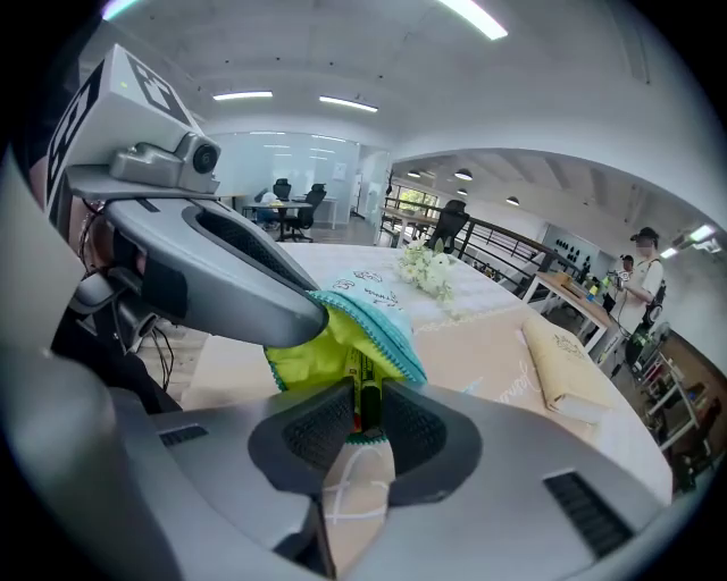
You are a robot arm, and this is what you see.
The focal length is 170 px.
(1) In this picture, how far from the camera is the mint-green fabric pencil pouch seen at 381,325?
A. 0.04 metres
B. 0.09 metres
Solution: B.
(2) Is the spot at 428,145 or the spot at 397,139 the nearer one?
A. the spot at 397,139
B. the spot at 428,145
Solution: B.
(3) Given 1.6 metres, is the spot at 297,220 nearer the camera than that?
A. No
B. Yes
Solution: A.
(4) The mint-green fabric pencil pouch seen at 381,325 from the spot at 243,169, distance?
A. 11.06 metres
B. 5.52 metres
C. 7.81 metres
D. 3.90 metres
Solution: B.
(5) Depth estimate for the spot at 264,393, please.
A. 0.07 metres
B. 0.15 metres
C. 0.31 metres
Solution: B.
